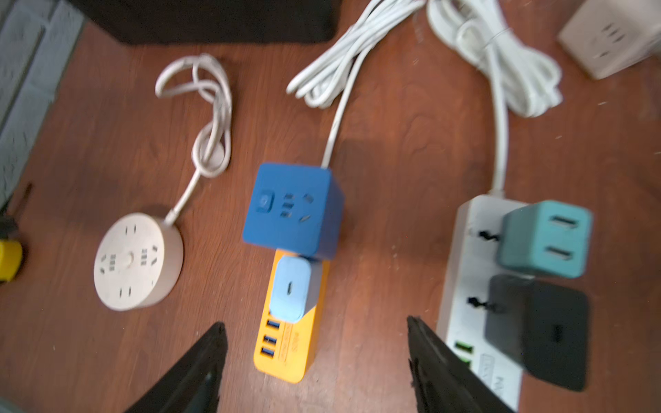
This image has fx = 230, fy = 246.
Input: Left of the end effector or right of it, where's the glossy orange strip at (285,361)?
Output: left
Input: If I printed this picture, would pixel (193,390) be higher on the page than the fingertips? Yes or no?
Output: no
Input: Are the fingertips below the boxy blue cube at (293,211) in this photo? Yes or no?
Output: yes
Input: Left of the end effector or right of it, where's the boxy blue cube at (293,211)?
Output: left
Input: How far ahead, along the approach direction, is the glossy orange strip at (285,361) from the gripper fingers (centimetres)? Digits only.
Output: 5.5
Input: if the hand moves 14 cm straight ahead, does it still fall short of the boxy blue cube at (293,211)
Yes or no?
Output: no
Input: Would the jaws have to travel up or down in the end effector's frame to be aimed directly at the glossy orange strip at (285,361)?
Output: down
